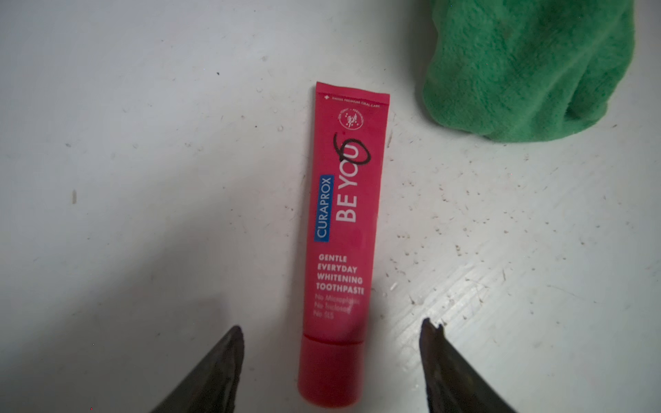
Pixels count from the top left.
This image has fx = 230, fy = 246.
On the screen, to get to the green microfibre cloth near (529, 68), which vertical direction does the red plastic toothpaste tube need to take?
up
Which way across the photo must the red plastic toothpaste tube be dragged so that it reaches the green microfibre cloth near (529, 68)? Answer right or left.
right
Is 8 cm of forward travel too little to carry the fingertips to the point where they line up with the red plastic toothpaste tube?
no
